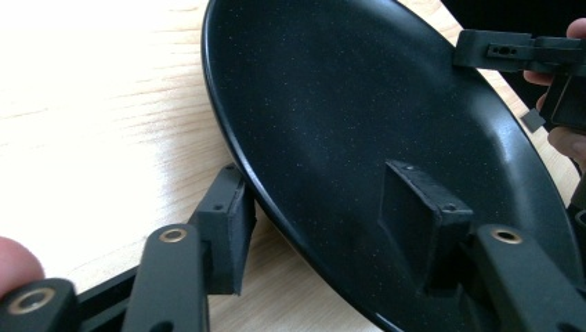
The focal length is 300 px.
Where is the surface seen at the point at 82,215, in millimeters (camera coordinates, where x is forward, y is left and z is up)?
(112, 80, -18)

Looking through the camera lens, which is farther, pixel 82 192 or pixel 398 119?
pixel 398 119

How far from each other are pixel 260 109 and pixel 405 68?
0.128m

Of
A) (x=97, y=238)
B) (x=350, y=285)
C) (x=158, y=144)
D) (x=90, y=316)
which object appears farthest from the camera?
(x=158, y=144)

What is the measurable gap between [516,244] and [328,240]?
0.185 ft

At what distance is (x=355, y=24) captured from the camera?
0.197 m

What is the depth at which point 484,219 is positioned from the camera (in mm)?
175

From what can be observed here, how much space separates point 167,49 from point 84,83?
0.152 ft

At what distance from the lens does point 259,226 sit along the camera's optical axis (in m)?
0.141

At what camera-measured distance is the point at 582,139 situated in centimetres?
20.0

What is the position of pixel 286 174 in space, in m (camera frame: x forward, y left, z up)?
(0.117, 0.002, -0.003)

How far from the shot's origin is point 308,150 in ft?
0.476

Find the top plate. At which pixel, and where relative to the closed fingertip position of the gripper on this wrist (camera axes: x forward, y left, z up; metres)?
(360, 139), offset (0.060, -0.029, 0.023)

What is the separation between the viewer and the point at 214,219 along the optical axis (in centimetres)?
7.2

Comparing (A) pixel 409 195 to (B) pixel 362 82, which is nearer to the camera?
(A) pixel 409 195

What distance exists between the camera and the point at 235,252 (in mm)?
77

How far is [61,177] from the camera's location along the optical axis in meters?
0.115

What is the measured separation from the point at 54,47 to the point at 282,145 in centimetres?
11.4
